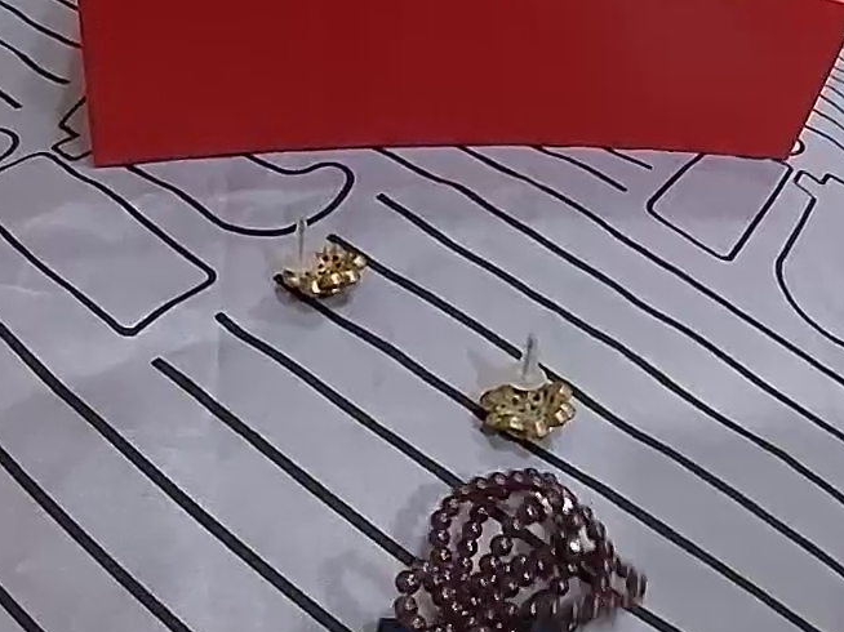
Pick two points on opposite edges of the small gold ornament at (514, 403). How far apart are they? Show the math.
Actual size: about 1.8 cm
Opposite edges: (483, 426), (551, 377)
Size in pixels = sqrt((551 - 483)^2 + (426 - 377)^2) = 84 px
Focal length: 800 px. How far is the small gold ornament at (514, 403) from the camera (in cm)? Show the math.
Distance from the camera = focal length * actual size / size in pixels = 800 * 1.8 / 84 = 17.1 cm
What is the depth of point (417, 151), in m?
0.213
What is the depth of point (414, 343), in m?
0.172
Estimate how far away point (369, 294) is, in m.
0.178
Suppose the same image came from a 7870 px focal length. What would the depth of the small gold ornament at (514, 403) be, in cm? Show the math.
Distance from the camera = focal length * actual size / size in pixels = 7870 * 1.8 / 84 = 168.6 cm
